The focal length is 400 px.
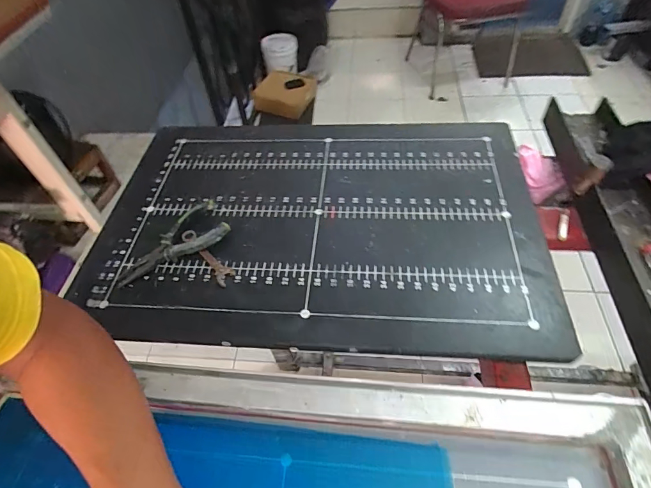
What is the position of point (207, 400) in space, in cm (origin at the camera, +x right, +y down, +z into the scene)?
(-11.2, 14.9, 37.8)

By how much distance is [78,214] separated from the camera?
1521 mm

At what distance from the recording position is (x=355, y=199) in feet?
1.87

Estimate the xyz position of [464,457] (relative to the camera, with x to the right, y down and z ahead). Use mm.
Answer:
(125, 191, 356)

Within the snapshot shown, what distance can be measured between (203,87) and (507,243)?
7.322 feet

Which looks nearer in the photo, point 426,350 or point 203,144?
point 426,350

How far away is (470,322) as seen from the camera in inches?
17.20

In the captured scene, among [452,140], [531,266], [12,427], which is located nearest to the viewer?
[12,427]

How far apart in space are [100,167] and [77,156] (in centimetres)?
21.1

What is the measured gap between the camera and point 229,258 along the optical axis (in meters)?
0.52

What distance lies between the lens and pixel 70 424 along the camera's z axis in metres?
0.33

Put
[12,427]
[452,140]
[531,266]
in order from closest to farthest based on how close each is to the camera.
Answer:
1. [12,427]
2. [531,266]
3. [452,140]

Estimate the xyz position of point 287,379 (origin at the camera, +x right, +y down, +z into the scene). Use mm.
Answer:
(-37, 133, 387)

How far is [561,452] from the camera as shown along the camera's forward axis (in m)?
0.35

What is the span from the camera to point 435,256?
492 mm

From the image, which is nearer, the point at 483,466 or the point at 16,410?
the point at 483,466

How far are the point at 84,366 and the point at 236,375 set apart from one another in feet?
0.44

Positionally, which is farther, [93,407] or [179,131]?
[179,131]

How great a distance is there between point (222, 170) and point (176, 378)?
1.153 feet

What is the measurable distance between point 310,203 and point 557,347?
0.35 metres

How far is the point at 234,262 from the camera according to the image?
1.692 feet

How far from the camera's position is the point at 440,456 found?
0.36 metres

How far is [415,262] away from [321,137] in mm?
293
